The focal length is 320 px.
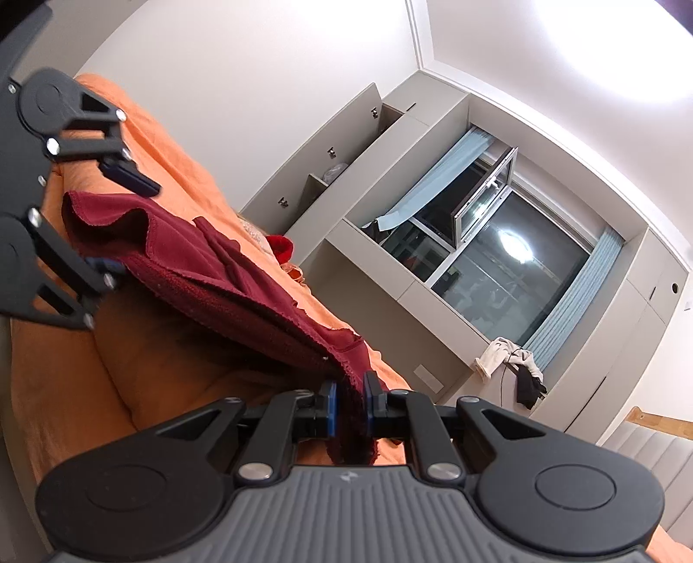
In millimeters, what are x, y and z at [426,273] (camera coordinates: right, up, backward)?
(674, 266, -2793)

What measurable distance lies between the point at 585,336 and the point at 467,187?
1.684 meters

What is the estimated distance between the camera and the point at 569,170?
6.714 feet

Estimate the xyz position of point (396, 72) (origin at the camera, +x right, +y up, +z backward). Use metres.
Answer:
(0.396, 2.004, -2.249)

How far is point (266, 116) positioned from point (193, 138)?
0.513 meters

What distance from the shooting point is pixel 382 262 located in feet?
7.014

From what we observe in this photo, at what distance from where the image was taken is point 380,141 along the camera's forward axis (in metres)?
2.315

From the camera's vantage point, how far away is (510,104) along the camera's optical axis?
2.089 m

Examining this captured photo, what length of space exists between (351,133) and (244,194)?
1047mm

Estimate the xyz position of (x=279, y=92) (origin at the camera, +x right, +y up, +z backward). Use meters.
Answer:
(-0.465, 1.379, -1.739)

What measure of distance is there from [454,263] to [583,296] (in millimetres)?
1211

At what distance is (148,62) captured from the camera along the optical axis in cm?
101.5

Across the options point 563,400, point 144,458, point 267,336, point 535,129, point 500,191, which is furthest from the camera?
point 500,191

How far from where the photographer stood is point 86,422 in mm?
151

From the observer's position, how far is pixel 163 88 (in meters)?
1.195

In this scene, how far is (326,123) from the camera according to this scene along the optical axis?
2195mm

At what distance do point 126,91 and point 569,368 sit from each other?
2993mm

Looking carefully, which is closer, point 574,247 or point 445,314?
point 445,314

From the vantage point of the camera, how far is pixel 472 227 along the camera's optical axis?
8.742 ft

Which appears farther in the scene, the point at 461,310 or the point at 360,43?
the point at 461,310

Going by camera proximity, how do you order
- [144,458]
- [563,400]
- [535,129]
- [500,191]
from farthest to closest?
[500,191]
[535,129]
[563,400]
[144,458]

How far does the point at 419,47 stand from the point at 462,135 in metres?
0.944
